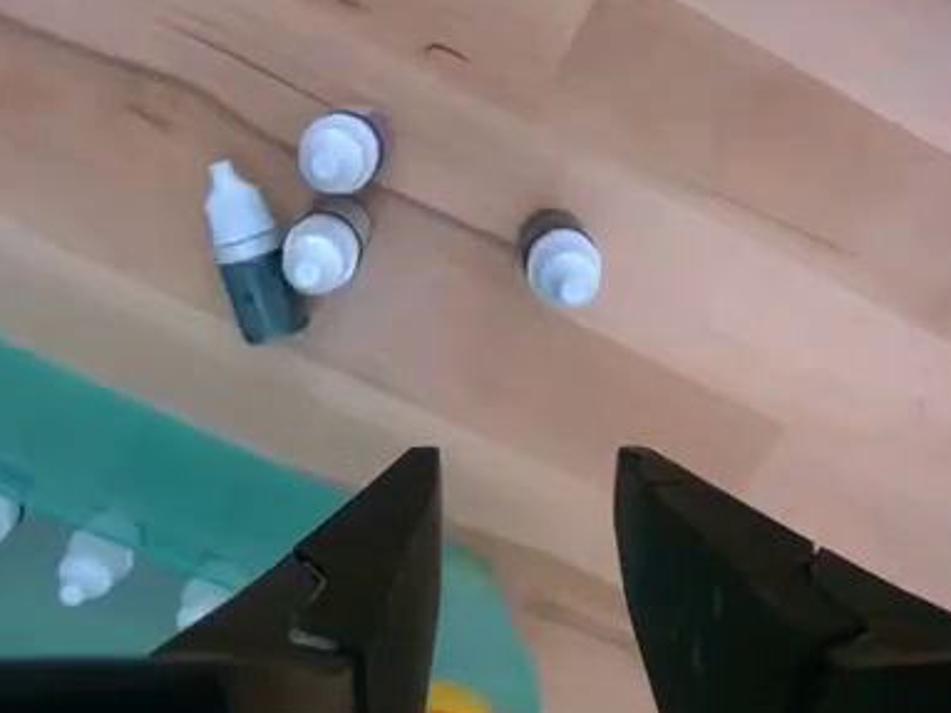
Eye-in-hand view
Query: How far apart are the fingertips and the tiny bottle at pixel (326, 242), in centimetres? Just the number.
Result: 10
